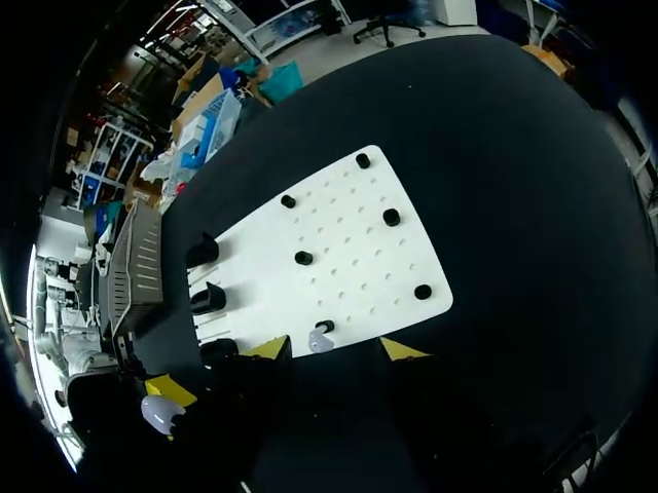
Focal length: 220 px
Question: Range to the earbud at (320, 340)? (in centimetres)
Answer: 14.0 centimetres.

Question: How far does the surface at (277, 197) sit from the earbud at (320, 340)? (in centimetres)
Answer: 15.0 centimetres.

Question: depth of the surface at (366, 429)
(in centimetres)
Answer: 15.0 centimetres.

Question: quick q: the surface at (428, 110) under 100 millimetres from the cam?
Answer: No.

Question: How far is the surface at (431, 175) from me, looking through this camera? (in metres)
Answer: 0.165 metres.

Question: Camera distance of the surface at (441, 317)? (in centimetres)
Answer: 14.5 centimetres.

